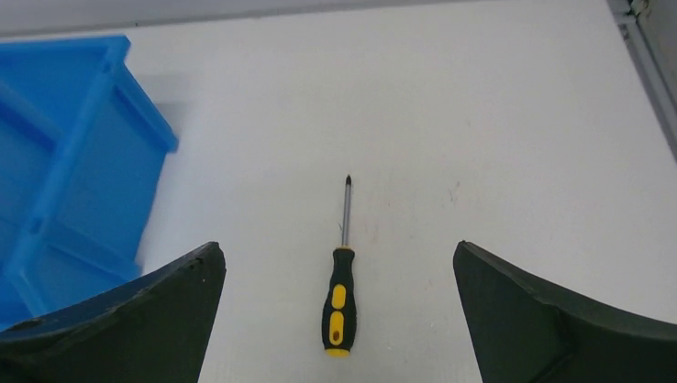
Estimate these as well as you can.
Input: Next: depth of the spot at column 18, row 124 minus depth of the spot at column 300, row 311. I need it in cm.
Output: 7.5
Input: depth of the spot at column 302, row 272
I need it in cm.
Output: 32.7
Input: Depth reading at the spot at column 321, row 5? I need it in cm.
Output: 49.4
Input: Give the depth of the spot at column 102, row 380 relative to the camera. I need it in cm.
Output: 7.3
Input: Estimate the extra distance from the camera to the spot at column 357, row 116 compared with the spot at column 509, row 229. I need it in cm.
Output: 7.4
